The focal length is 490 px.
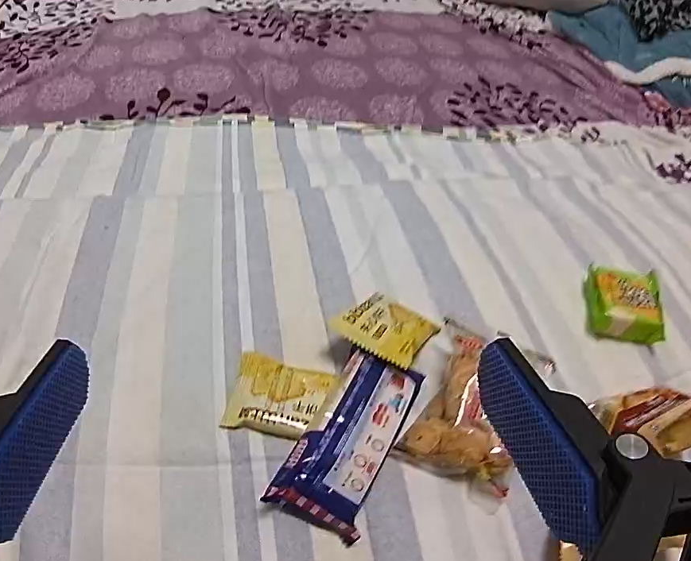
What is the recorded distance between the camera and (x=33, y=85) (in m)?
0.625

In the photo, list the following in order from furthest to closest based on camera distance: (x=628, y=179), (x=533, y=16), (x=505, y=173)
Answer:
(x=533, y=16) → (x=628, y=179) → (x=505, y=173)

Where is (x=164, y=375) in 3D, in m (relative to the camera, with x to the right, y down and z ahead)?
(-0.113, 0.063, 0.294)

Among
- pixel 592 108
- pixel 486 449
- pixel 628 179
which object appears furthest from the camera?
pixel 592 108

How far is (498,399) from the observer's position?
0.348ft

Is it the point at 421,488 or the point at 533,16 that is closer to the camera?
the point at 421,488

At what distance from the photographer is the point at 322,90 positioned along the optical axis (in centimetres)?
71.7

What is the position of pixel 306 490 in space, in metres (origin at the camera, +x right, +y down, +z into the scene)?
(-0.017, 0.109, 0.235)

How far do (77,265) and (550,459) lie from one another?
1.204ft

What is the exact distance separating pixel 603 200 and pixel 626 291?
0.201m

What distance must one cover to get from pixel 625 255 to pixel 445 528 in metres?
0.333

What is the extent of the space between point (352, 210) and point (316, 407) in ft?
0.702

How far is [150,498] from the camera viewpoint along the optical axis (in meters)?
0.237

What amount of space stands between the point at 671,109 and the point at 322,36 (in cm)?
85.3

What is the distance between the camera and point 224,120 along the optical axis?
616mm

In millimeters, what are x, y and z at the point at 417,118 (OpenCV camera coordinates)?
(113, -242, 709)

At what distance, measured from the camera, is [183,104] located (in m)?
0.642

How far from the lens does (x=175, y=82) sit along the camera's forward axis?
68.1cm

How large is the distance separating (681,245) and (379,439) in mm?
438

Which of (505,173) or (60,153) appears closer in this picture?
(60,153)

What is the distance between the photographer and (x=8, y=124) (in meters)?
0.557

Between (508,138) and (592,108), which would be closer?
(508,138)

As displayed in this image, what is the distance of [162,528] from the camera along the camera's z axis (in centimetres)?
22.7
